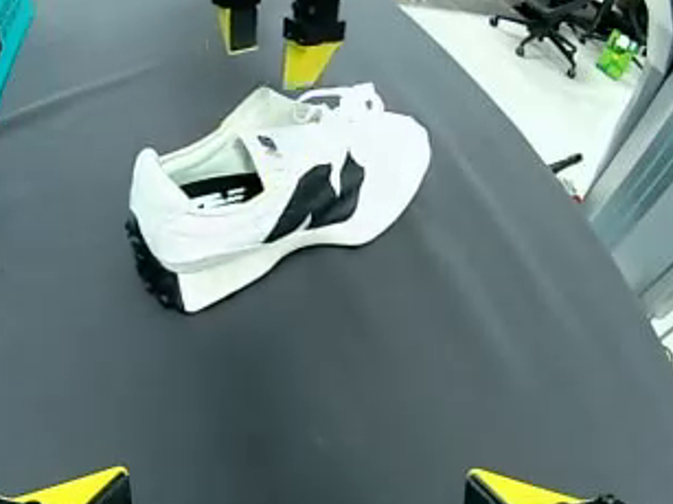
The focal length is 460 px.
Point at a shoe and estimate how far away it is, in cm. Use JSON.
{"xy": [321, 169], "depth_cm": 32.8}
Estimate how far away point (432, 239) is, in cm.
41.1
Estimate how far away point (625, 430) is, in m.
0.332
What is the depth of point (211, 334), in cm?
33.7
